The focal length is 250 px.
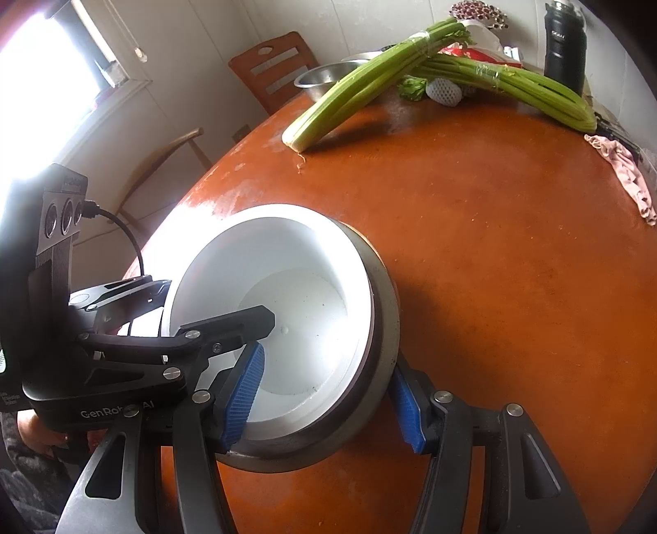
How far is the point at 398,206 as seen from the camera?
23.8 cm

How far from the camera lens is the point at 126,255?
79.2cm

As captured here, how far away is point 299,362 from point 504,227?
0.711 feet

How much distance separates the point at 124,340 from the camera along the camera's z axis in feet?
0.27

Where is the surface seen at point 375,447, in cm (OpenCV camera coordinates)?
(3.6, 11.6, 14.7)

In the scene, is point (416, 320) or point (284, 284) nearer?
point (284, 284)

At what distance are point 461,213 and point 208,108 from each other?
3.776 ft

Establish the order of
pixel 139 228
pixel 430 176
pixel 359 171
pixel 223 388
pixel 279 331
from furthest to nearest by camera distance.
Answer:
pixel 139 228
pixel 359 171
pixel 430 176
pixel 279 331
pixel 223 388

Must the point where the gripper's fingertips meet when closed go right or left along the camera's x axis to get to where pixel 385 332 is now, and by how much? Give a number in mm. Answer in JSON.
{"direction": "right", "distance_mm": 24}

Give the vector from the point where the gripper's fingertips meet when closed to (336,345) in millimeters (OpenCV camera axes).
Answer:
(6, -3, 0)

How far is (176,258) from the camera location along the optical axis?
30.8 cm

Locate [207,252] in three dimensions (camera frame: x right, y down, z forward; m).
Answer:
(-0.065, -0.016, 0.132)

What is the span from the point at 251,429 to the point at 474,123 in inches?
17.05

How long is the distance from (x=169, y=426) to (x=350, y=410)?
0.07m

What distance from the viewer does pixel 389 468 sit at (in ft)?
0.45

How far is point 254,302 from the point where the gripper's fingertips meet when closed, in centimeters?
5.5

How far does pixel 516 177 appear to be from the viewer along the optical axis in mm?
213

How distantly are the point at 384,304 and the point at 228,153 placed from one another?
0.45 m

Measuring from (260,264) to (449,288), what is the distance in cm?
14.5

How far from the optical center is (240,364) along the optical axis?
0.313 feet

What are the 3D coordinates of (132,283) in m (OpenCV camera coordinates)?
(-0.142, 0.001, 0.150)

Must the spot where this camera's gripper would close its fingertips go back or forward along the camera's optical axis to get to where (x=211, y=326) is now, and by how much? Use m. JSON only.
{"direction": "back", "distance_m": 0.018}

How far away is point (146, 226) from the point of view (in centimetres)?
83.6

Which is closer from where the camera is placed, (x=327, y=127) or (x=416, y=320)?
(x=416, y=320)

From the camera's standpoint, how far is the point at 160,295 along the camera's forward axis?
15.1cm

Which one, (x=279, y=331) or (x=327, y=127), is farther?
(x=327, y=127)

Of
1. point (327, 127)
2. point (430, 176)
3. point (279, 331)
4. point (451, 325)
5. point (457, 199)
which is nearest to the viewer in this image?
point (279, 331)
